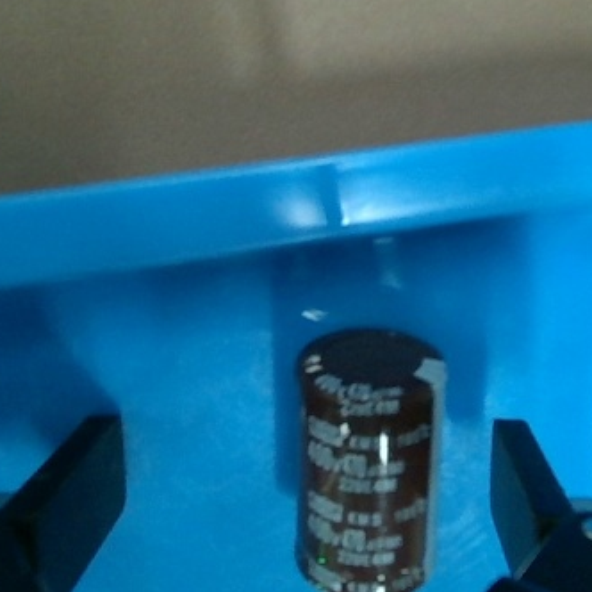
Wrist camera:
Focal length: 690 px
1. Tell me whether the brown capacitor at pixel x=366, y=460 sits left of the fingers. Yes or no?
no
